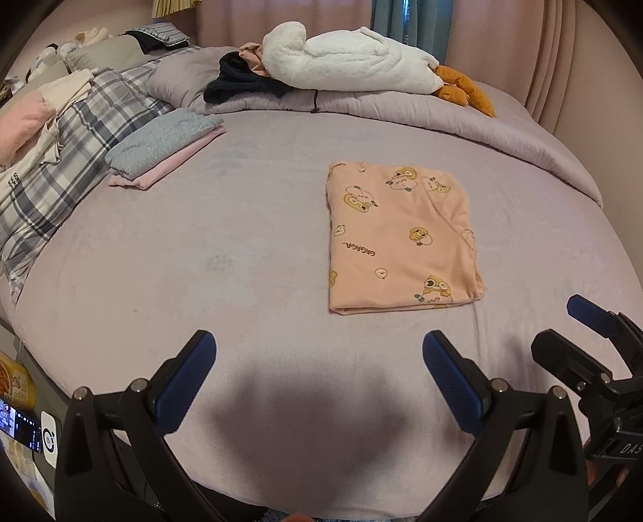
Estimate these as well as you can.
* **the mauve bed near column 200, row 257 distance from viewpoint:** 265 mm
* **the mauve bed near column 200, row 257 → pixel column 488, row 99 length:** 976 mm
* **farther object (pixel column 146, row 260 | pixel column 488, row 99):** Pixel column 488, row 99
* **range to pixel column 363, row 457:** 144 mm
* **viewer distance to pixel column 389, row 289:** 236 mm
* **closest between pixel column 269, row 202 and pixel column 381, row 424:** Pixel column 381, row 424
